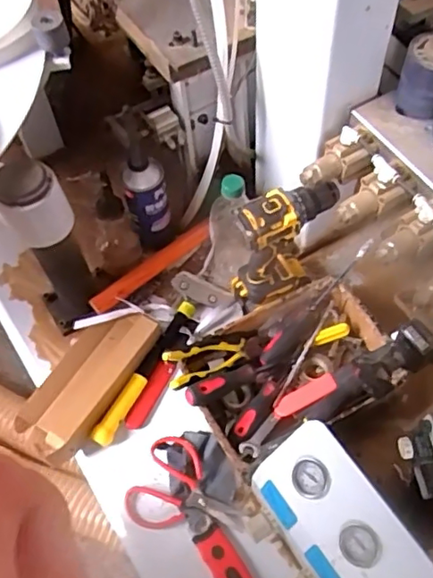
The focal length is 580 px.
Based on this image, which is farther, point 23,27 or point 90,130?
point 90,130

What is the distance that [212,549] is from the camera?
0.731 m

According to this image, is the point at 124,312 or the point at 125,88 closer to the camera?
the point at 124,312

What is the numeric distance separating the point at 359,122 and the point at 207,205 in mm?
358

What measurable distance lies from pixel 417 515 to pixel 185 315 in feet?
1.473

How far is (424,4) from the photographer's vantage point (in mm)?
699

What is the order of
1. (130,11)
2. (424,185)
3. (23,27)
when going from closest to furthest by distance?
(424,185) → (23,27) → (130,11)

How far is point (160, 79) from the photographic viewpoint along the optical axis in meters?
0.870

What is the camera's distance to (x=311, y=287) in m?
0.869

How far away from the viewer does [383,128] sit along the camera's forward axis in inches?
28.36

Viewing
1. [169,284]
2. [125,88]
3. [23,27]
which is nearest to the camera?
[23,27]

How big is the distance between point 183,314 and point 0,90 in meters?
0.392

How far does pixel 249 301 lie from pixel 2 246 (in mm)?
436

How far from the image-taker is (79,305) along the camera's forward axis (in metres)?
0.912

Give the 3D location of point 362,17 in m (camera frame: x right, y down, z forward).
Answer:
(0.163, -0.300, 0.640)

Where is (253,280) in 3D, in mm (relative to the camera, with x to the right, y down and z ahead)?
(56, -11, 844)

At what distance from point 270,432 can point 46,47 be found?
1.901ft

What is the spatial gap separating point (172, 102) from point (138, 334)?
0.365 metres

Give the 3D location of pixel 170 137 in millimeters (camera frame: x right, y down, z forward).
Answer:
(-70, -233, 910)

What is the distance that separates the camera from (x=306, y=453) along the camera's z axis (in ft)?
2.148

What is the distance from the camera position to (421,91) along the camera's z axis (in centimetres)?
68.8

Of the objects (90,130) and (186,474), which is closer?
(186,474)

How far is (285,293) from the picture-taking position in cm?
86.5
